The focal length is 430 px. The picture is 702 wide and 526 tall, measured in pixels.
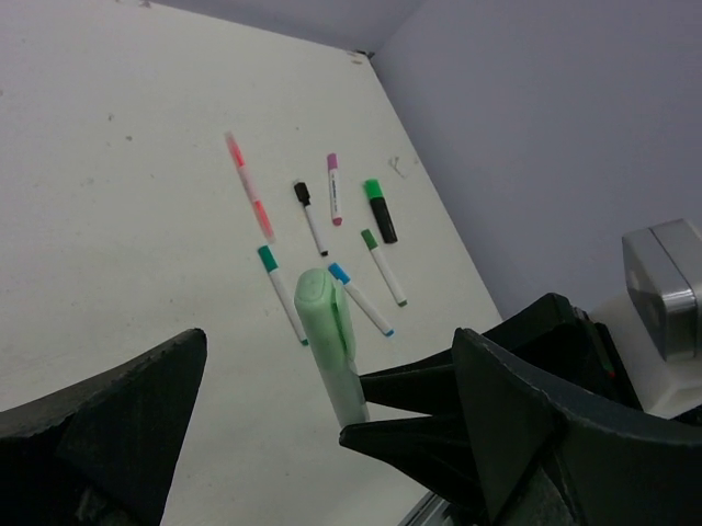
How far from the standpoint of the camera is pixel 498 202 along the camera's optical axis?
2.614 ft

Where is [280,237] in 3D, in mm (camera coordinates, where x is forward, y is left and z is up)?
(521, 94, 35)

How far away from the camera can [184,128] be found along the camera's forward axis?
1.622 feet

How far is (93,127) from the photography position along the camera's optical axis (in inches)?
16.61

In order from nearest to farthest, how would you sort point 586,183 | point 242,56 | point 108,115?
point 108,115 < point 242,56 < point 586,183

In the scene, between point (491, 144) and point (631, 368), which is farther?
point (491, 144)

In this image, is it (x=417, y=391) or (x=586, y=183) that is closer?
(x=417, y=391)

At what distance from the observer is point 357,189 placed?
0.659 meters

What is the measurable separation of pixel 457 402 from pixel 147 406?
17.6 cm

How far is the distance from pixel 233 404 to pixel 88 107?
1.083 feet

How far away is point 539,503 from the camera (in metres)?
0.085

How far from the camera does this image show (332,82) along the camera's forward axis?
737 mm

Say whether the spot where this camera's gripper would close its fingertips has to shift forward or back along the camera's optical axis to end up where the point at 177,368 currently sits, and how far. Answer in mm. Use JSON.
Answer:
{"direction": "back", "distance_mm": 28}

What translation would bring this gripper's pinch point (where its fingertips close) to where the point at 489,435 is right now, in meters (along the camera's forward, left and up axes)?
(-0.036, -0.043, -0.020)

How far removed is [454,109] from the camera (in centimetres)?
82.0

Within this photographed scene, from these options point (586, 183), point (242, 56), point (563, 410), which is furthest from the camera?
point (586, 183)

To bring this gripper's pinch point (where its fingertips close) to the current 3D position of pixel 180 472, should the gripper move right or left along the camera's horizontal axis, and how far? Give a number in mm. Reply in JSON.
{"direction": "left", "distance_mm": 138}

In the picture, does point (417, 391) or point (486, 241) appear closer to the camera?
point (417, 391)

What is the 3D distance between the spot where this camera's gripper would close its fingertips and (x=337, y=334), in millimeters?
27

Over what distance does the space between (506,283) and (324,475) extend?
530 mm

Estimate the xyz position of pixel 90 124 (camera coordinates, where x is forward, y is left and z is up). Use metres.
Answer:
(0.421, 0.266, 0.141)

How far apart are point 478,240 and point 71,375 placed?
69.7 cm

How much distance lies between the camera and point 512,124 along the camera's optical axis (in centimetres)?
75.6

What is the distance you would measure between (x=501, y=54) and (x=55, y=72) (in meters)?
0.669

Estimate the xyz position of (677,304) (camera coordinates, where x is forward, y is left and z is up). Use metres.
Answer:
(0.143, -0.108, -0.013)

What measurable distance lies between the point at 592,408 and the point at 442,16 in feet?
2.908

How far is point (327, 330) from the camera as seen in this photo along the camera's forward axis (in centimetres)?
17.1
